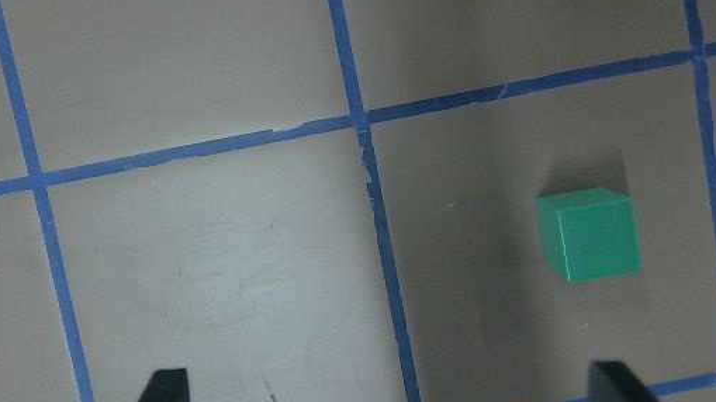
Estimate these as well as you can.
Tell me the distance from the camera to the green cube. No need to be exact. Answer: Roughly 0.42 meters.
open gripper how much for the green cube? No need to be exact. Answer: Best guess: 0.06 meters.
